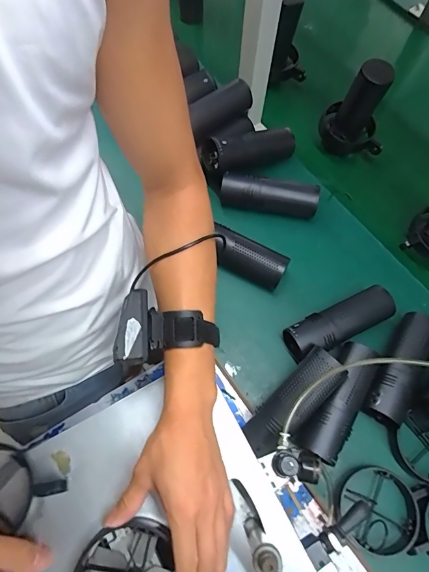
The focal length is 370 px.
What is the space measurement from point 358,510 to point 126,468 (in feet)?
0.85

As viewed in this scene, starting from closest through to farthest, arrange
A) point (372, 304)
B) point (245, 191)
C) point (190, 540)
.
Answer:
1. point (190, 540)
2. point (372, 304)
3. point (245, 191)

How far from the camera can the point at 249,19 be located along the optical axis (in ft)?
1.76

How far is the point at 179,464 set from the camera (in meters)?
0.31

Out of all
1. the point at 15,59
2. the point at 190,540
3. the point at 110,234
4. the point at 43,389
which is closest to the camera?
the point at 15,59

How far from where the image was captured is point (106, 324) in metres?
0.41

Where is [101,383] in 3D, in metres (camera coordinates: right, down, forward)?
(-0.160, 0.139, 0.519)

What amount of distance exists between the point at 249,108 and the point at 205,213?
1.281 feet

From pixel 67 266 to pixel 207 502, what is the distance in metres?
0.24

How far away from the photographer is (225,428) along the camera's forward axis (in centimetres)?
38.9

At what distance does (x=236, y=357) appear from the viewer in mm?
546

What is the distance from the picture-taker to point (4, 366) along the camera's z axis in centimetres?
35.7

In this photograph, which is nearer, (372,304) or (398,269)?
(372,304)

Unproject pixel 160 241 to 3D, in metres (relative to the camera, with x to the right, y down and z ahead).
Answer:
(-0.054, -0.044, 0.362)

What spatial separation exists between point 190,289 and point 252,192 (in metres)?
0.32

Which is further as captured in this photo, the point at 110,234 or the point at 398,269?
the point at 398,269

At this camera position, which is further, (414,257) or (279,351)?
(414,257)

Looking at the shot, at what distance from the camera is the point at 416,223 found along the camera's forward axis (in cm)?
59.1

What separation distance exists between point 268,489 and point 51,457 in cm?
22.0

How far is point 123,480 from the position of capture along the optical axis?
0.36m

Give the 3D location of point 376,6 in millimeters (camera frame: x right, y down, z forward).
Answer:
(715, -1236, 1617)

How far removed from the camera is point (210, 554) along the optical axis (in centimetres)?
31.2

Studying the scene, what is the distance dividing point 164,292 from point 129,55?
7.70 inches
